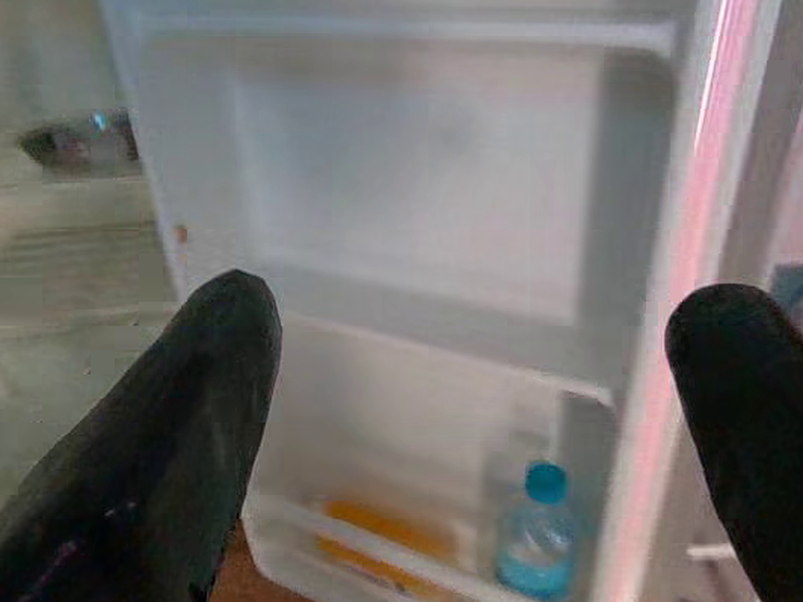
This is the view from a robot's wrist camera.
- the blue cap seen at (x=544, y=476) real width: 1 inch
